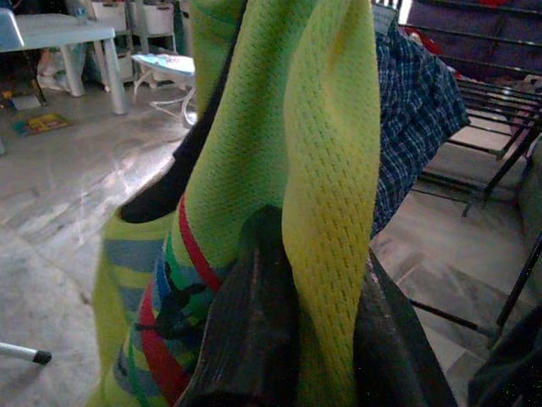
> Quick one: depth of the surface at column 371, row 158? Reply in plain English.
Estimated at 0.063 m.
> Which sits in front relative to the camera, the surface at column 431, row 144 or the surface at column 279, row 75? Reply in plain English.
The surface at column 279, row 75, it seems.
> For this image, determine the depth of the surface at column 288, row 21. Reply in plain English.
0.077 m, roughly.
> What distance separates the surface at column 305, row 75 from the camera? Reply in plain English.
0.065 m.
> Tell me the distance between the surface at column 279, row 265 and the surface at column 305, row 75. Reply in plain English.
I'd say 0.036 m.
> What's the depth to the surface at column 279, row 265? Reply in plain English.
The camera is 0.064 m from the surface at column 279, row 265.
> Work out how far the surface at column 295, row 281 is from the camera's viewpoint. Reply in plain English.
Looks like 0.062 m.
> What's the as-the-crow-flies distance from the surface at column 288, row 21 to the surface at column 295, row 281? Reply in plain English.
Approximately 0.057 m.
